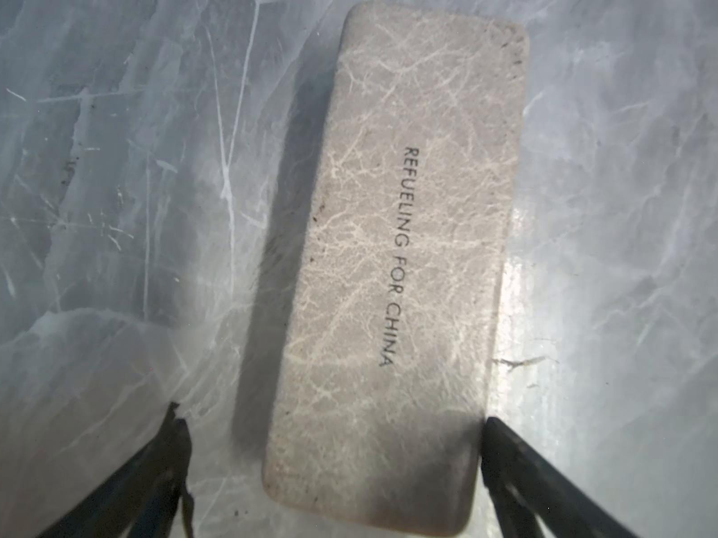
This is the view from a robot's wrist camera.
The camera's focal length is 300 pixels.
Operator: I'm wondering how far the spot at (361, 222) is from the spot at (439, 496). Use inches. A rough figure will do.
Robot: 3 in.
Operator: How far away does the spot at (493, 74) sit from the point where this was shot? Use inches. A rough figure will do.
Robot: 4 in.
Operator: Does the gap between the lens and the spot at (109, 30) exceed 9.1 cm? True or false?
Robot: True.
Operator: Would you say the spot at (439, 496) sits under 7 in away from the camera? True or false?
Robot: True.
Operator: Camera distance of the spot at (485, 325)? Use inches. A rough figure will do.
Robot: 4 in.
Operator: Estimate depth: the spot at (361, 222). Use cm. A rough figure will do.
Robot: 10 cm.
